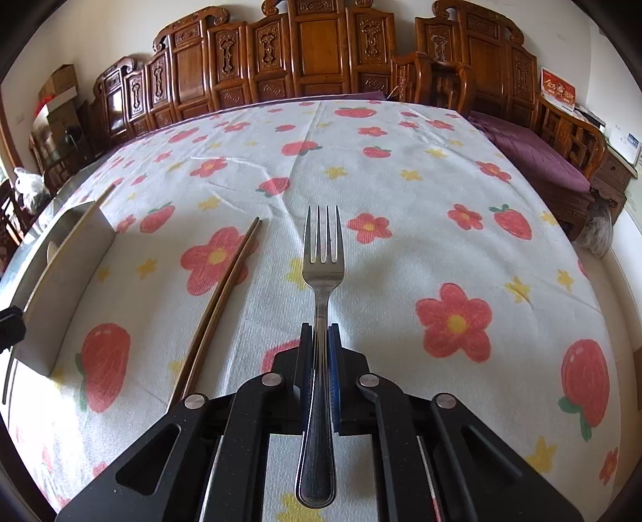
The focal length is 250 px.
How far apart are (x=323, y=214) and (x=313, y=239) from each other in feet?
0.12

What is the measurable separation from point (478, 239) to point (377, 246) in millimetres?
90

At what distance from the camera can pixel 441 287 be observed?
151 mm

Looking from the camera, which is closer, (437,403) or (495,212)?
(437,403)

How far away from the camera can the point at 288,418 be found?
0.07m

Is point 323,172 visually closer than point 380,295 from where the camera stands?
No

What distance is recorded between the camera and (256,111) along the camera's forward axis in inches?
17.96

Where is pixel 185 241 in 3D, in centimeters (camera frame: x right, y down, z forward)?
(-12.2, -2.7, 20.1)

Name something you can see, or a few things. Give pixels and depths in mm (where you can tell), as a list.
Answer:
- purple-cushioned bench [534, 157]
- steel fork [324, 272]: 151 mm

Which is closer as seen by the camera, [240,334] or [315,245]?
[240,334]

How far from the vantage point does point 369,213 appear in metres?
0.20

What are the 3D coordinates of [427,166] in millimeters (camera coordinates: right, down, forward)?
(126, -122, 249)

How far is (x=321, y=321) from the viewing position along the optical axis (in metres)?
0.13

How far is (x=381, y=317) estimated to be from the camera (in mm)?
143

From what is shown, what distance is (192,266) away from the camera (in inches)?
7.13

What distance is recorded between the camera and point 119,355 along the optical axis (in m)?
0.13

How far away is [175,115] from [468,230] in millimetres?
1529

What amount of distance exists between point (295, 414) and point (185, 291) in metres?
0.14
